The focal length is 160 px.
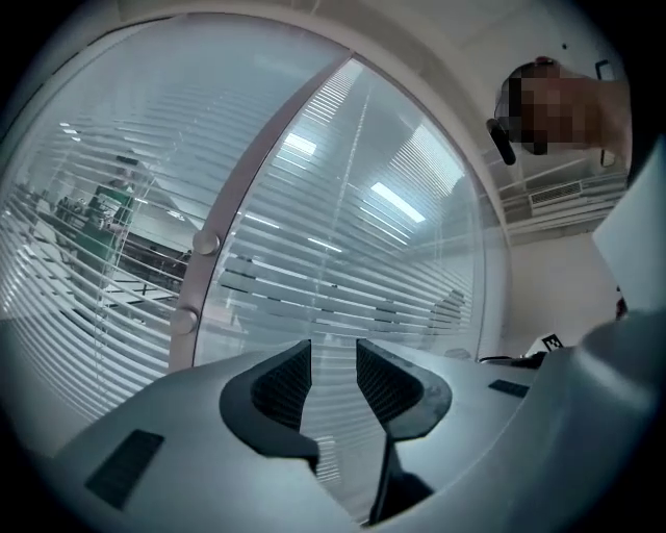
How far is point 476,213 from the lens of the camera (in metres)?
0.637

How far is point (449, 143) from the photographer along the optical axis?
610mm

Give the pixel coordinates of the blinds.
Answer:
(343, 259)

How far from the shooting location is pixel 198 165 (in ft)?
0.480
